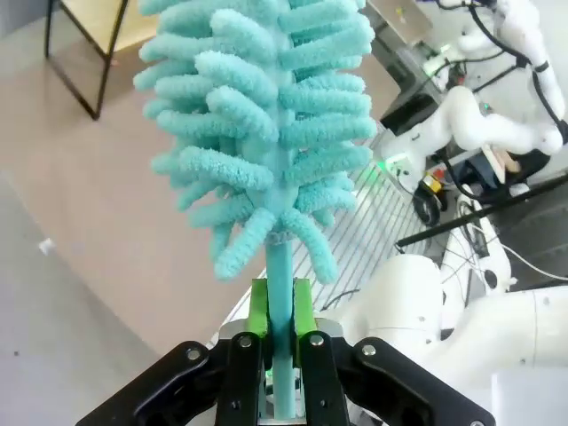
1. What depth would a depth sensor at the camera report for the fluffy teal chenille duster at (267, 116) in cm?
8.6 cm
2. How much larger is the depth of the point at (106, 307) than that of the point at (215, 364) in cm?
32.4 cm
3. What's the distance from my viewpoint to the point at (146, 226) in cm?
48.1 cm
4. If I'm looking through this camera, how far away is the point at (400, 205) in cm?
113.2 cm
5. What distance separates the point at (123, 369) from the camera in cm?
49.6 cm
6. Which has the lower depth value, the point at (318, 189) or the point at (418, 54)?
the point at (318, 189)
